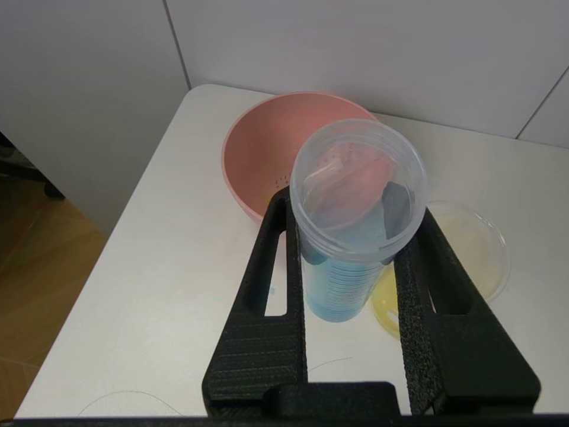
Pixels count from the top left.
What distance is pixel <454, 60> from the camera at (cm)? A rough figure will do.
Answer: roughly 36 centimetres
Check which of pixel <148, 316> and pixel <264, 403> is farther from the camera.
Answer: pixel <148, 316>
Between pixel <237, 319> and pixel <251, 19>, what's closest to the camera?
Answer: pixel <237, 319>
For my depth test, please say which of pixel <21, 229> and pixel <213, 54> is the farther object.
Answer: pixel <21, 229>
